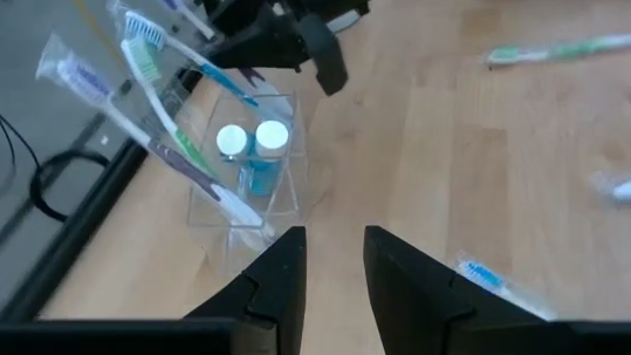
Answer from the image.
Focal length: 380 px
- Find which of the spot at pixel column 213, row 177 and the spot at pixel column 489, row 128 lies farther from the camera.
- The spot at pixel column 489, row 128 is further.
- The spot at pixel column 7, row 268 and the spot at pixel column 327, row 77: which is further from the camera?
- I think the spot at pixel column 7, row 268.
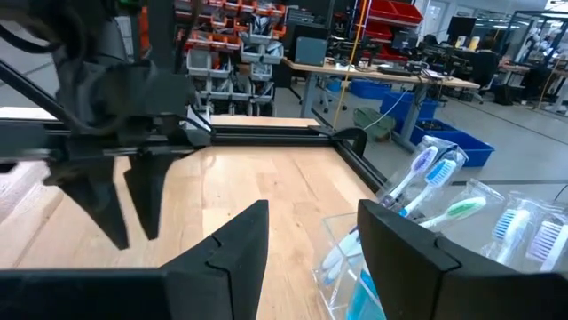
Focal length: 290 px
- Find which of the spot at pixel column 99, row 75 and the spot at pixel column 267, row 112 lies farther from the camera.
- The spot at pixel column 267, row 112 is further.
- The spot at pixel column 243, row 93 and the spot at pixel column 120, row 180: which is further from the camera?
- I think the spot at pixel column 243, row 93.
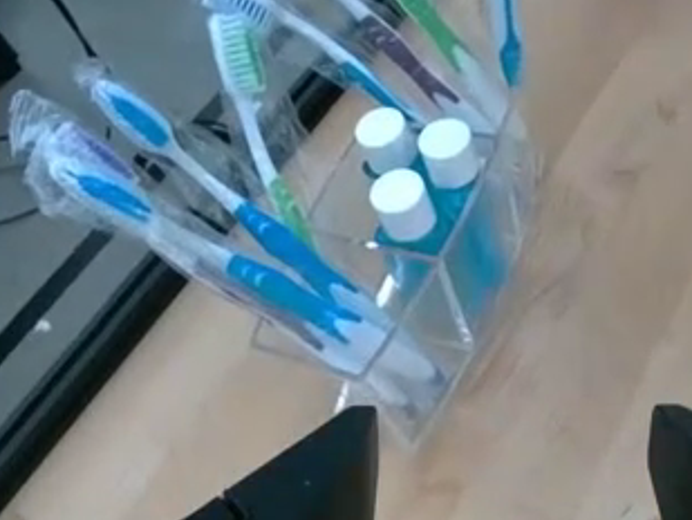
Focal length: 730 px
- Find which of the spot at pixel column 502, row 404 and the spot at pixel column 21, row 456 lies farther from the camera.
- The spot at pixel column 21, row 456 is further.
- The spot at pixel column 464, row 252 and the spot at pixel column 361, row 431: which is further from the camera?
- I think the spot at pixel column 464, row 252.
